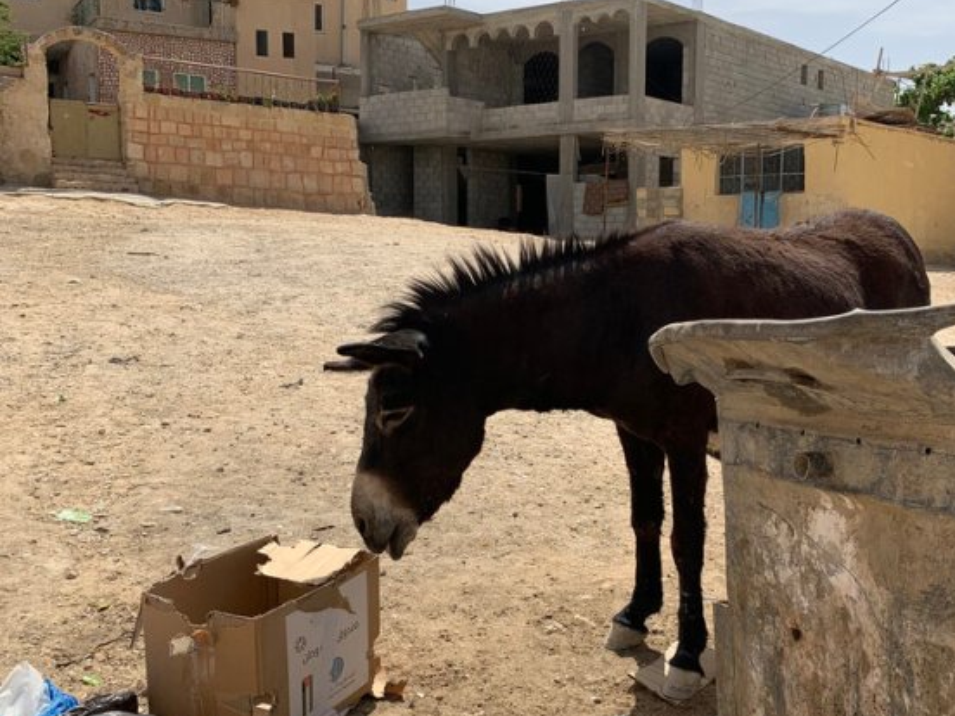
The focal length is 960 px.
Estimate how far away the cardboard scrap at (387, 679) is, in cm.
345.5
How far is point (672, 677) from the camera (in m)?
3.543
